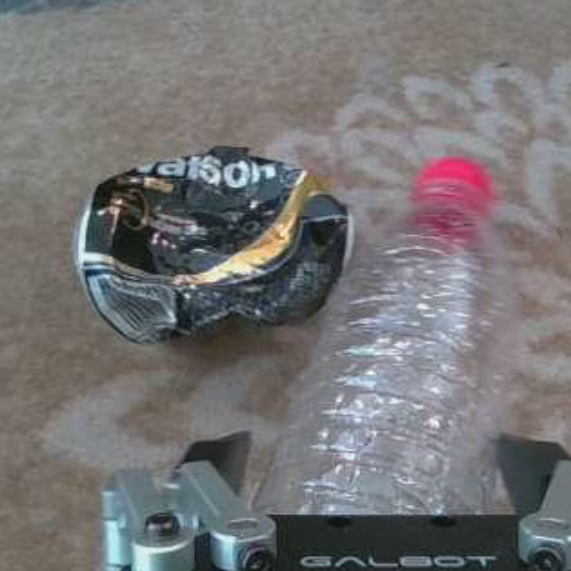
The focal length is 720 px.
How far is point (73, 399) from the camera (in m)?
0.263
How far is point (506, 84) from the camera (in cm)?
41.1
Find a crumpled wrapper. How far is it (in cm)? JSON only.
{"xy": [210, 264], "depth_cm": 26.0}
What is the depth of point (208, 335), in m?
0.283
